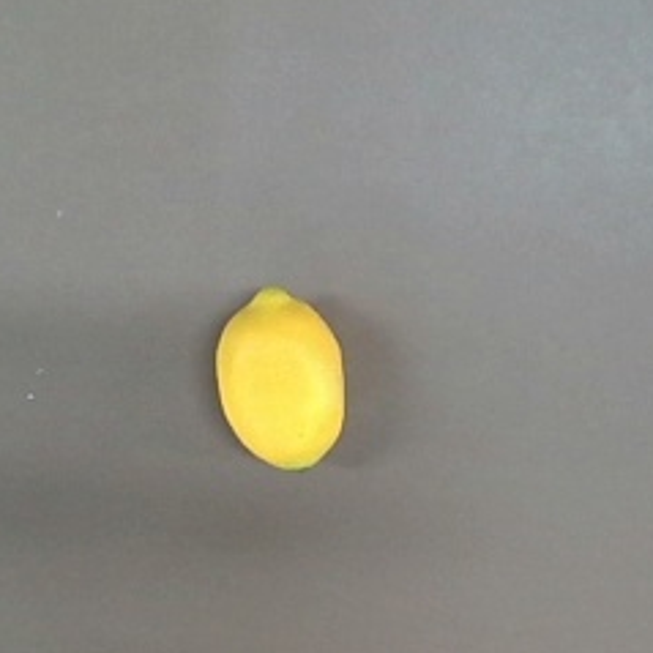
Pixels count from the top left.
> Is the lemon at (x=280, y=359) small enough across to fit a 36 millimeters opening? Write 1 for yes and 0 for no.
0
